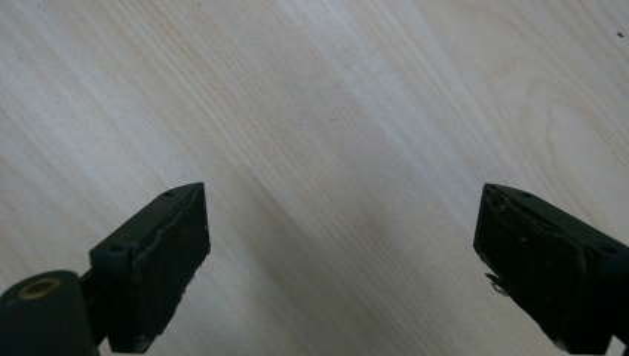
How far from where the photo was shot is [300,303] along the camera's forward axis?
12.7cm

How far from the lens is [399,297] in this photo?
131 mm

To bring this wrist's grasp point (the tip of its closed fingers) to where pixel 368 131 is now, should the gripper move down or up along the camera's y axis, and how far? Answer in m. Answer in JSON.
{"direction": "up", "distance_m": 0.026}

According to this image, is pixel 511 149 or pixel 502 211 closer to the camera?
pixel 502 211

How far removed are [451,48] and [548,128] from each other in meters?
0.056

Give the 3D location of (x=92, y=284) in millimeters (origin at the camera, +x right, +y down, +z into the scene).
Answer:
(-42, 20, 61)

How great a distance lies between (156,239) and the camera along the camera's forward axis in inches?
2.62

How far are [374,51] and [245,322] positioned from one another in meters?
0.122

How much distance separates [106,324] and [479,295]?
0.134 m

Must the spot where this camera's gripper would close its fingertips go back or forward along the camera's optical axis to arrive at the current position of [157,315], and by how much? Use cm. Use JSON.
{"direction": "back", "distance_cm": 4.5}

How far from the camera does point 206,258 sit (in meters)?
0.124

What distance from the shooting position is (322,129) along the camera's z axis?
0.132m

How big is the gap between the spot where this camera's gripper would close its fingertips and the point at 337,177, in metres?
0.020

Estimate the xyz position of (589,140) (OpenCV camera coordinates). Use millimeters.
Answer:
(124, -17, 143)

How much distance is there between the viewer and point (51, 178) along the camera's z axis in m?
0.120

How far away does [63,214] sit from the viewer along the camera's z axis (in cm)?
12.0

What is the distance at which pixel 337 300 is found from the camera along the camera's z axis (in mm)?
129

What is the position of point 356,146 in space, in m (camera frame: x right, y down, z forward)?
(0.018, -0.013, 0.133)

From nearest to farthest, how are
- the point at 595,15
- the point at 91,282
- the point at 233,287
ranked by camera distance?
1. the point at 91,282
2. the point at 233,287
3. the point at 595,15

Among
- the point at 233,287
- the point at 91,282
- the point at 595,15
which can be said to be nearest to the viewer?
the point at 91,282

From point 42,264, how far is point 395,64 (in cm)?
15.8

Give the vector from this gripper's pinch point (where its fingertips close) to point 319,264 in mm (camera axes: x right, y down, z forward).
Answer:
(-7, 28, 16)

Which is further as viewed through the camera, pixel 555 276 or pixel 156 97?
pixel 156 97

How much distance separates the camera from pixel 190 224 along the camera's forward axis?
0.268ft

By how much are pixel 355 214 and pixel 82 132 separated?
0.110 meters

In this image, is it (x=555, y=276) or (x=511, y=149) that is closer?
(x=555, y=276)

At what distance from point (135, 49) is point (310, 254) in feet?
0.348
